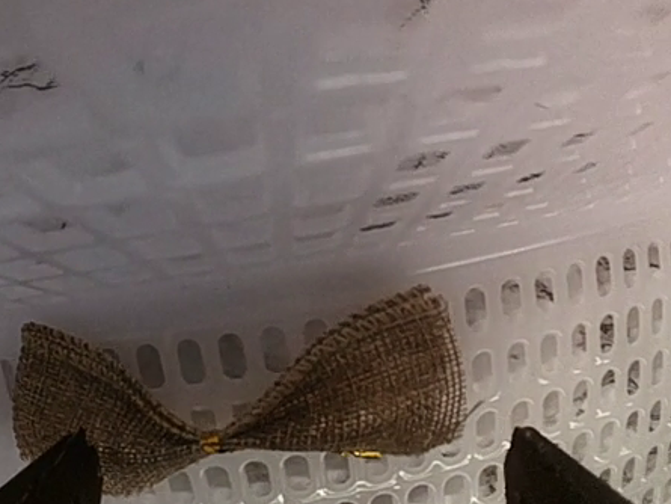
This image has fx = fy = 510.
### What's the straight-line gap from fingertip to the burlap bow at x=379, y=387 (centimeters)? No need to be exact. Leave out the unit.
2

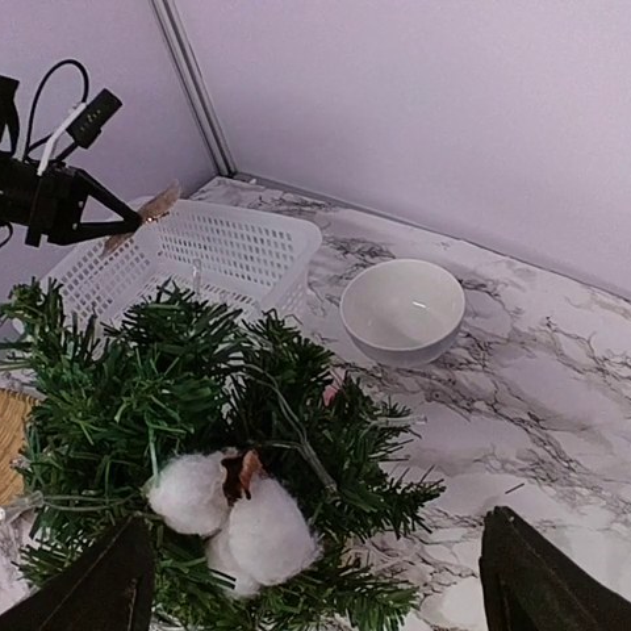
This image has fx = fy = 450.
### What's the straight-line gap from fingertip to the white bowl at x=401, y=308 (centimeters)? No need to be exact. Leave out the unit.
38

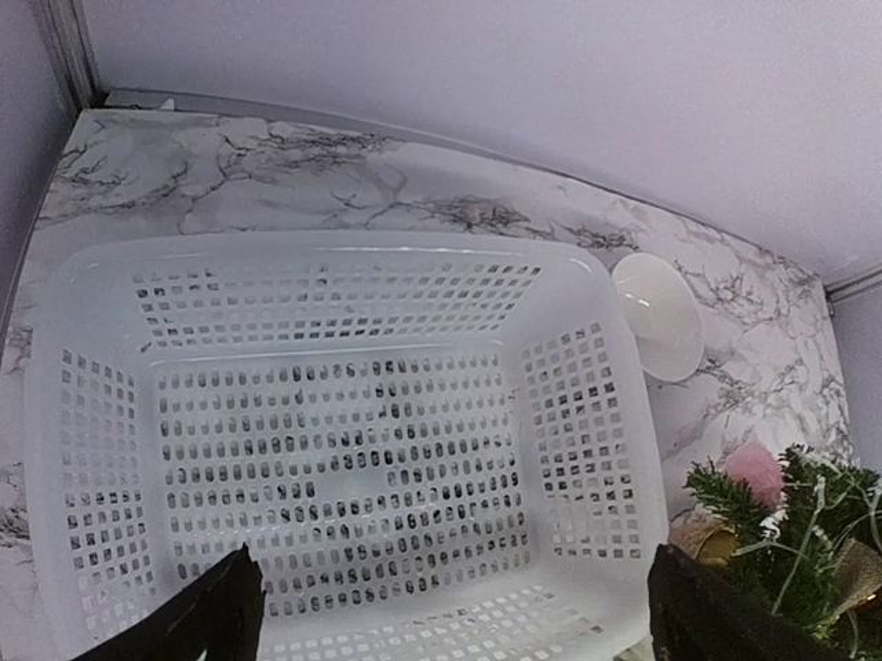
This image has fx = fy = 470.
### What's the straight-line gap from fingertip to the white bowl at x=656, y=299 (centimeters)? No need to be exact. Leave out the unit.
38

